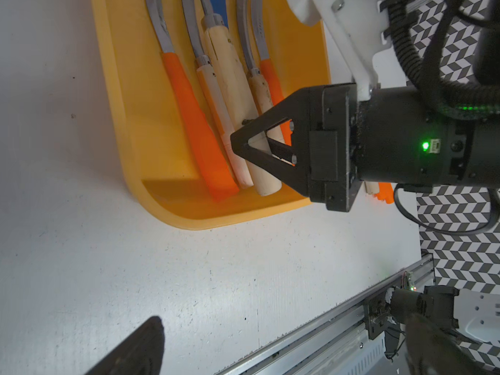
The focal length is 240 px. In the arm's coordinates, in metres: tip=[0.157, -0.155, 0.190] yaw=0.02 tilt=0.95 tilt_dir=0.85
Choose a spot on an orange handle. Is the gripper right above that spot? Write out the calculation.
Orange handle: at (214, 167)
Spot straight below the gripper: (135, 265)
Error right in the image ≈ 0.061 m
Error up in the image ≈ 0.088 m
Image right, in the arm's axes = (cos(yaw), sin(yaw)) = (cos(0.02), sin(0.02)) = (1.000, 0.020)
Image up, in the arm's axes = (-sin(yaw), cos(yaw)) = (-0.020, 1.000)
Move = error right × image right + error up × image up = 0.061 × (1.000, 0.020) + 0.088 × (-0.020, 1.000) = (0.059, 0.089) m
New position = tip + move = (0.157, -0.155) + (0.059, 0.089) = (0.216, -0.066) m
Distance to move = √(0.059² + 0.089²) = 0.107 m
Lined up (within 0.02 m)? 0.107 ≥ 0.02, so no
